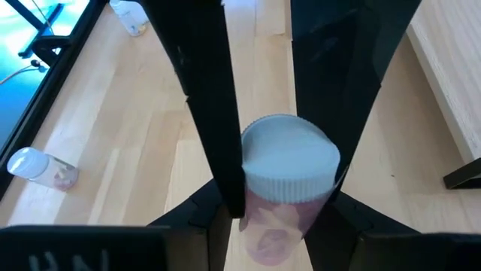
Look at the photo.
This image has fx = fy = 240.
fingertips to the white-capped bottle near (32,165) (centimeters) = 29.2
fingertips → the pink bottle near (289,151) (centimeters) = 4.9
